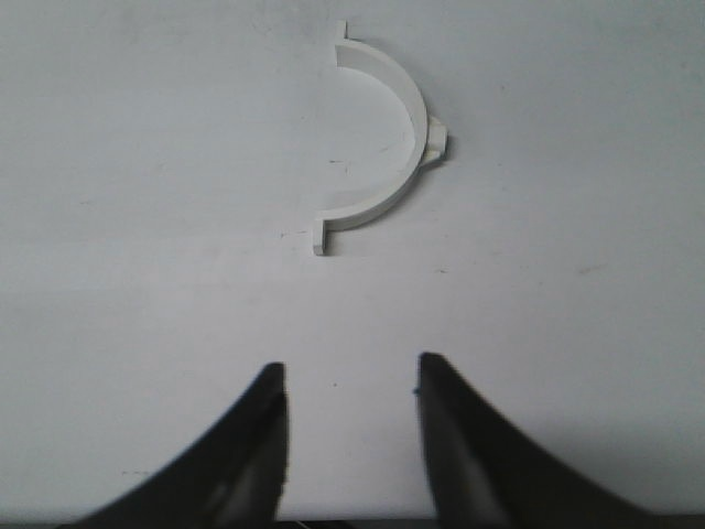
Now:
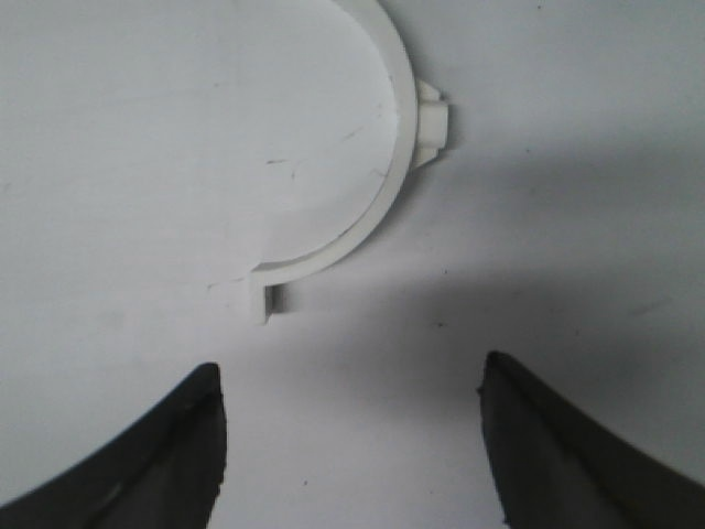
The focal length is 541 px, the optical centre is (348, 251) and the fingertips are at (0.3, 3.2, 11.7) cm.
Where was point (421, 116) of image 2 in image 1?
[430, 131]
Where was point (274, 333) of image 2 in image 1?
[323, 267]
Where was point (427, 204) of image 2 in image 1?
[433, 193]
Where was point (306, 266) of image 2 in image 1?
[352, 211]
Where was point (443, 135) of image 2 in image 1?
[443, 141]
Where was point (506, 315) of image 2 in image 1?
[488, 268]
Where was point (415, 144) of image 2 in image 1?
[425, 149]
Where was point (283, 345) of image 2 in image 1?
[329, 277]
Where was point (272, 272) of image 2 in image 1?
[329, 211]
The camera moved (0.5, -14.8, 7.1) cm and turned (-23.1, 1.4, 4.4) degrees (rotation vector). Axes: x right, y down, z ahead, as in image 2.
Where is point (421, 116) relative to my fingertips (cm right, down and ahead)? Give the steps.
Same point in image 1: (430, 131)
Lens distortion: small
Without the rotation = (430, 131) rotated by (23.1, -1.4, -4.4) degrees = (411, -143)
Disparity in y = -143 − 116 = -259 px
Pixels from centre = -143 − 251 = -394 px
Depth = (focal length × move down − pixels from centre × move ahead) ÷ disparity = (541 × (-14.8) − (-394) × 7.1) ÷ (-259) = (-8006.8 − (-2797.4)) ÷ (-259) = -5209.4 ÷ (-259) = 20.1 cm
Right of the camera = (x − centre x) × depth ÷ focal length = (421 − 348) × 20.1 ÷ 541 = 2.7 cm
Down from the camera = (y − centre y) × depth ÷ focal length = (116 − 251) × 20.1 ÷ 541 = -5.0 cm
From the fingertips = (right, down, depth) − fingertips = (2.7, -5.0, 20.1) − (0.3, 3.2, 11.7) = (2.4, -8.2, 8.4) cm
Is that point where the fingertips would close? no
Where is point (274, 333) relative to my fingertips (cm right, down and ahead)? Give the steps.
Same point in image 1: (323, 267)
Lens distortion: small
Without the rotation = (323, 267) rotated by (23.1, -1.4, -4.4) degrees = (300, 42)
Disparity in y = 42 − 333 = -291 px
Pixels from centre = 42 − 251 = -209 px
Depth = (focal length × move down − pixels from centre × move ahead) ÷ disparity = (541 × (-14.8) − (-209) × 7.1) ÷ (-291) = (-8006.8 − (-1483.9)) ÷ (-291) = -6522.9 ÷ (-291) = 22.4 cm
Right of the camera = (x − centre x) × depth ÷ focal length = (274 − 348) × 22.4 ÷ 541 = -3.1 cm
Down from the camera = (y − centre y) × depth ÷ focal length = (333 − 251) × 22.4 ÷ 541 = 3.4 cm
From the fingertips = (right, down, depth) − fingertips = (-3.1, 3.4, 22.4) − (0.3, 3.2, 11.7) = (-3.4, 0.2, 10.7) cm
Is that point where the fingertips would close? no
